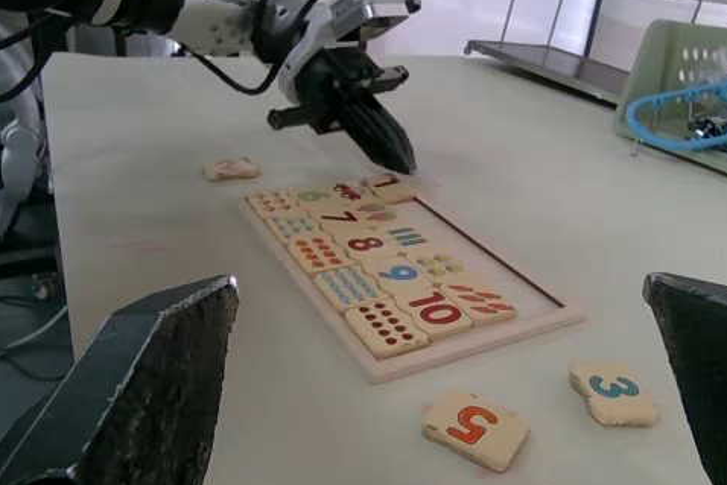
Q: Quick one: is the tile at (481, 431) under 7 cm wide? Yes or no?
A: yes
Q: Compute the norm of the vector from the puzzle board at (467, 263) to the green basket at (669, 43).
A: About 41.6 cm apart.
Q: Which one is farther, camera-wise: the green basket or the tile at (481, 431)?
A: the green basket
